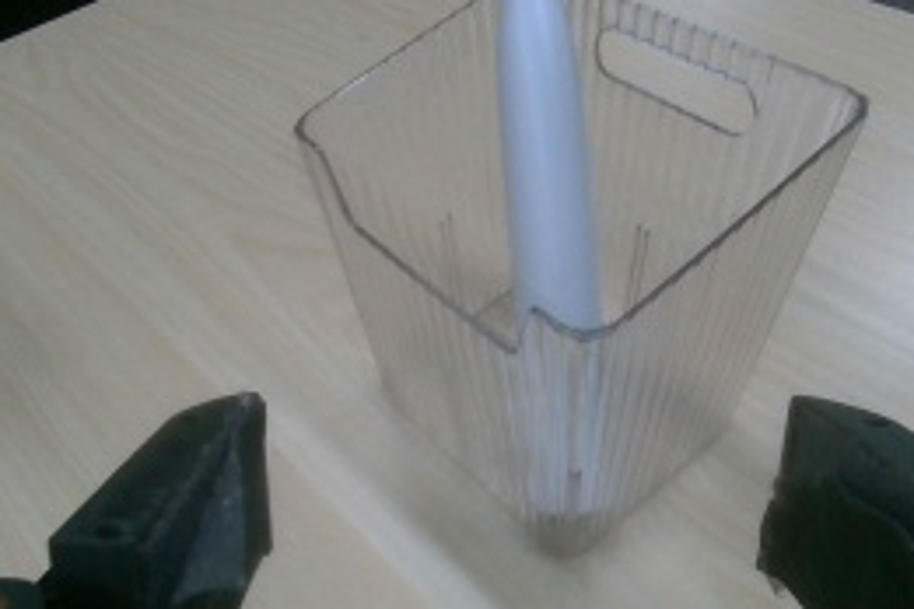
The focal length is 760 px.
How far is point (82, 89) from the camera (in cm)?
43.5
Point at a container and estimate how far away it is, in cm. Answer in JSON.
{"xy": [695, 316], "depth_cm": 16.7}
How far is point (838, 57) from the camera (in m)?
0.386
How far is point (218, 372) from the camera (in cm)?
29.0
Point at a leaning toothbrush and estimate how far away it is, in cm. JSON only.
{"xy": [544, 148], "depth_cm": 20.3}
